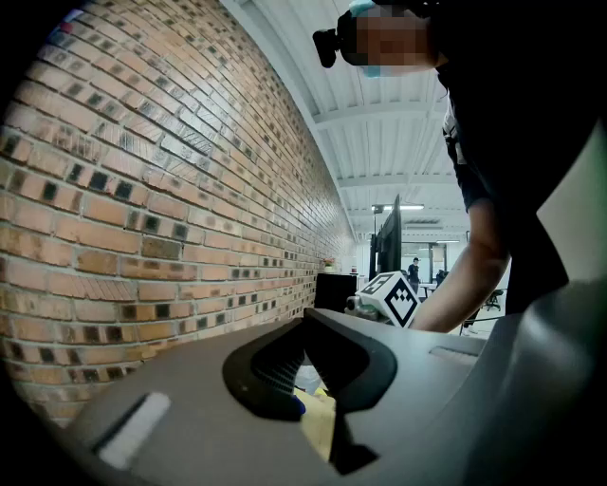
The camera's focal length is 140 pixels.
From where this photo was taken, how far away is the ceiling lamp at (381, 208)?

About 5.5ft

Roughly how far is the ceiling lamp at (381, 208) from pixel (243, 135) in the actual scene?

About 5.6ft

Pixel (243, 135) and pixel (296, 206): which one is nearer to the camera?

Pixel (243, 135)

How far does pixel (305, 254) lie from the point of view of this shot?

About 4.1ft

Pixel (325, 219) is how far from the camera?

About 6.0ft

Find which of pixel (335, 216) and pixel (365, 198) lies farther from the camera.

Pixel (365, 198)

